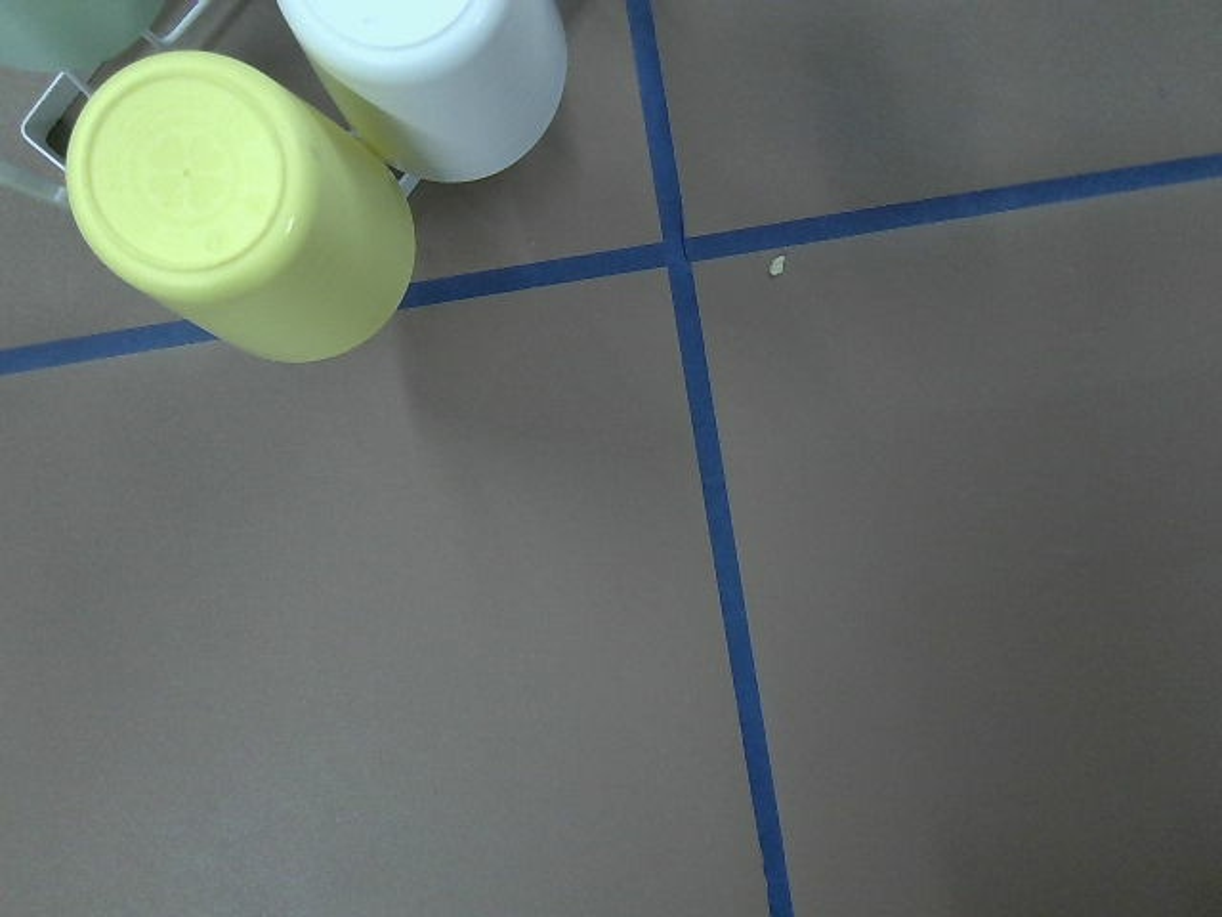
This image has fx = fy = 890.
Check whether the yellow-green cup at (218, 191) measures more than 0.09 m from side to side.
no
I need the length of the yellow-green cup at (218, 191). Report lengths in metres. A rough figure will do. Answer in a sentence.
My estimate is 0.10 m.
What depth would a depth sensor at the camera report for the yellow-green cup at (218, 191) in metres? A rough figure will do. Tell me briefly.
Somewhere near 0.20 m.
